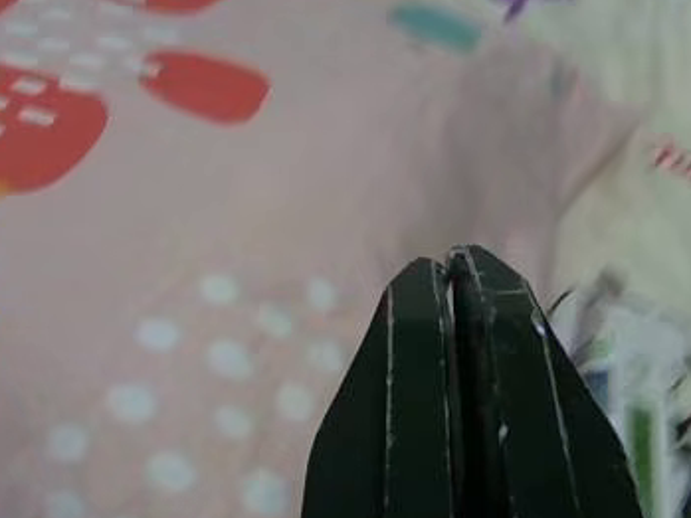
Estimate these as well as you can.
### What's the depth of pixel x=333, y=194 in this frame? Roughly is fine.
It's 33 cm away.

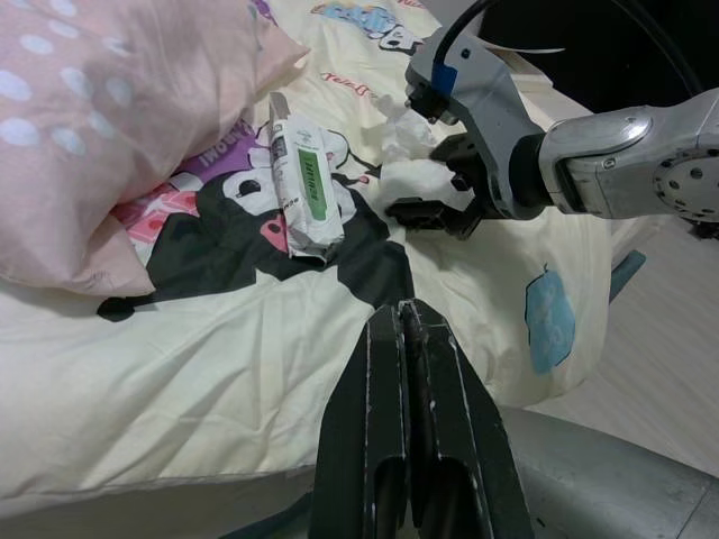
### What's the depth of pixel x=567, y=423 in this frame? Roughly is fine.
It's 33 cm away.

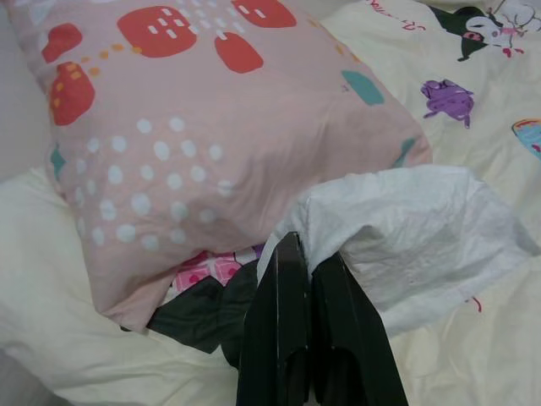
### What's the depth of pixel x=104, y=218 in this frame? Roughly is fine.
It's 26 cm away.

